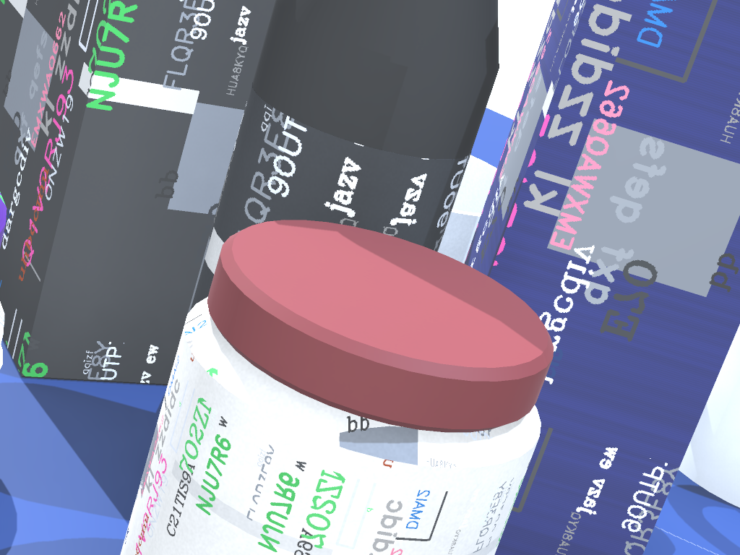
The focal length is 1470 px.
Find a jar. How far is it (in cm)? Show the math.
Location: (342, 403)
Endpoints: (171, 371), (526, 470)
Apparent span = √((526 − 171)² + (470 − 371)²) = 369 px
True span ≈ 7.9 cm
Depth = focal length × true span ÷ apparent span = 1470 × 7.9 ÷ 369 = 31.5 cm
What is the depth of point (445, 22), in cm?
35.2
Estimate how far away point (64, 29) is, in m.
0.44
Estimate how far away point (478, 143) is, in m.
0.90
